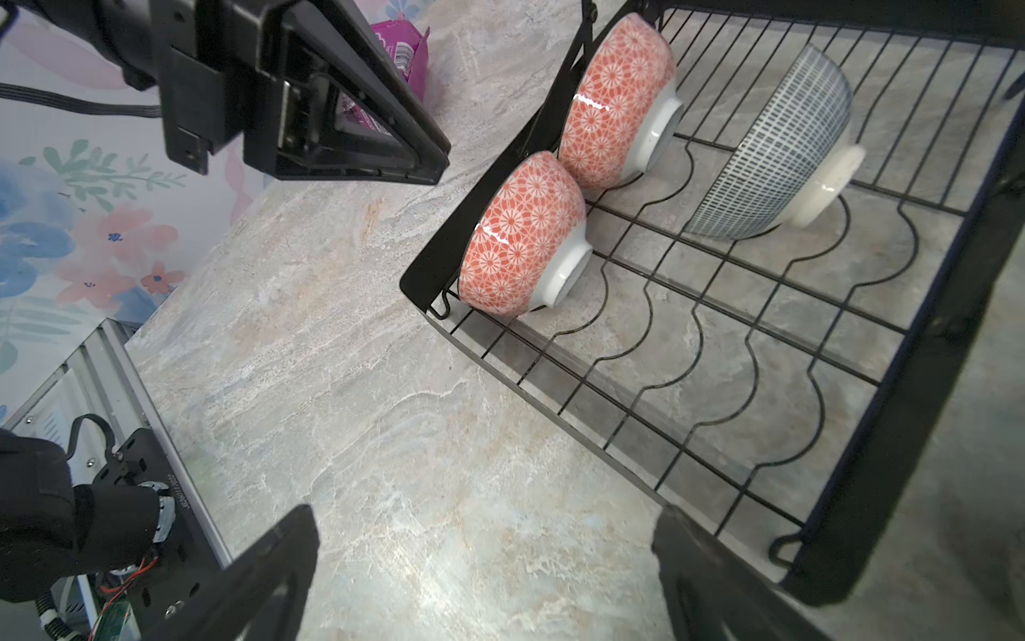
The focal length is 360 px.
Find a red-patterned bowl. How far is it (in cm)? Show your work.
Pixel: (525, 259)
Opposite edges: (484, 214), (582, 269)
Span in pixels = √((582 − 484)² + (269 − 214)²) = 112 px
Real span ≈ 7.4 cm
Depth = focal length × real span / span in pixels = 360 × 7.4 / 112 = 23.8 cm
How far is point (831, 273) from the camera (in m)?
0.253
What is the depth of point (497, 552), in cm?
25.4
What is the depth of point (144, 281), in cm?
50.0
